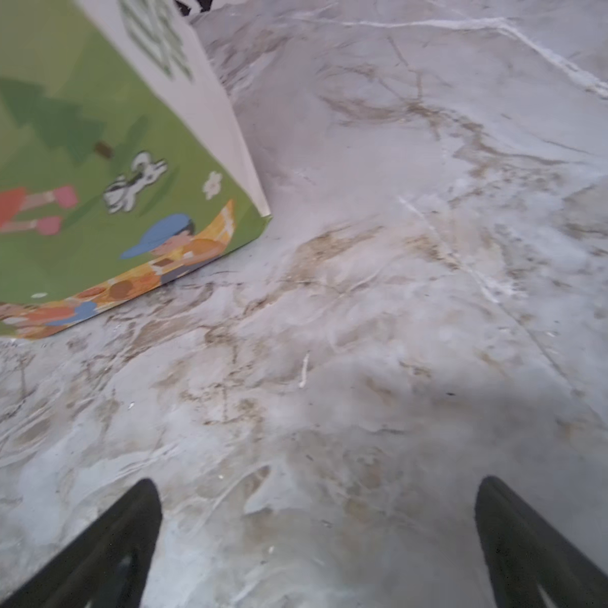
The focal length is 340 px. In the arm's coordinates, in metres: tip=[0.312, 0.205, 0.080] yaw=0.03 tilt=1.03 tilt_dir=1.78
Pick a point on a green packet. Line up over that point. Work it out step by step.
Green packet: at (47, 172)
Spot straight below the gripper: (363, 505)
Error right in the image ≈ -0.098 m
Error up in the image ≈ 0.102 m
Image right, in the arm's axes = (cos(yaw), sin(yaw)) = (cos(0.03), sin(0.03)) = (1.000, 0.030)
Image up, in the arm's axes = (-sin(yaw), cos(yaw)) = (-0.030, 1.000)
Move = error right · image right + error up · image up = -0.098 · (1.000, 0.030) + 0.102 · (-0.030, 1.000) = (-0.101, 0.099) m
New position = tip + move = (0.312, 0.205) + (-0.101, 0.099) = (0.211, 0.304) m
Distance to move = √((-0.101)² + 0.099²) = 0.141 m
Lined up to begin with (within 0.02 m)? 0.141 ≥ 0.02, so no
